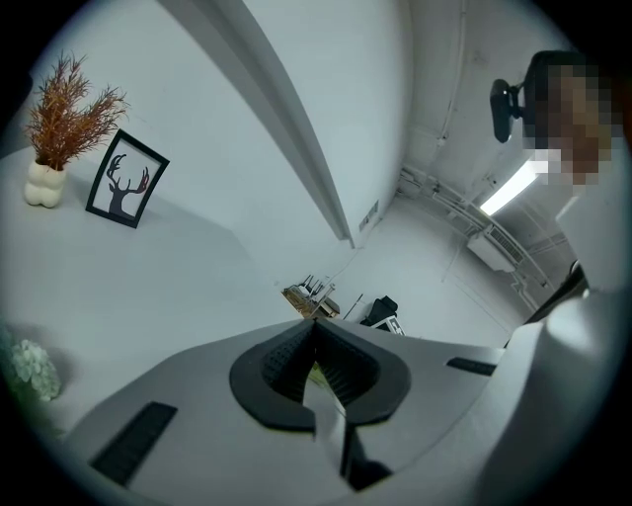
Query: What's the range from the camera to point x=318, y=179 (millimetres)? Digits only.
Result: 1115
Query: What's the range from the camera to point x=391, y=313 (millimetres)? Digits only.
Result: 2267
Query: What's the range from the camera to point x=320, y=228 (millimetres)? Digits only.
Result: 1669
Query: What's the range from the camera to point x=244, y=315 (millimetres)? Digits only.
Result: 350
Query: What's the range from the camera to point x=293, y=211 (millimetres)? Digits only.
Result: 1174
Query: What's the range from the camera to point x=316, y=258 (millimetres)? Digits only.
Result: 2100
